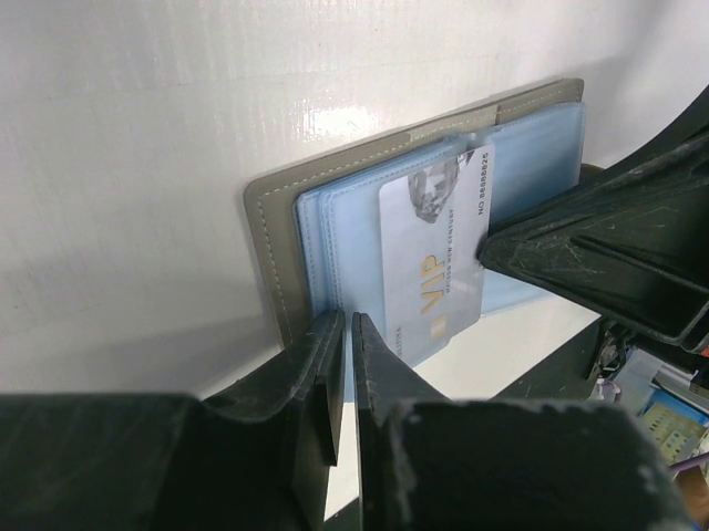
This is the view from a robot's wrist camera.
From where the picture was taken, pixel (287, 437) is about 5.8 cm away.
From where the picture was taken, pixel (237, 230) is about 12.1 cm away.
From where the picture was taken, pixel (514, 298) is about 21.5 cm away.
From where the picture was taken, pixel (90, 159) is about 9.2 cm away.
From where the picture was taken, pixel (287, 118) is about 11.6 cm away.
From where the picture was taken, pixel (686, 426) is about 78.1 cm away.
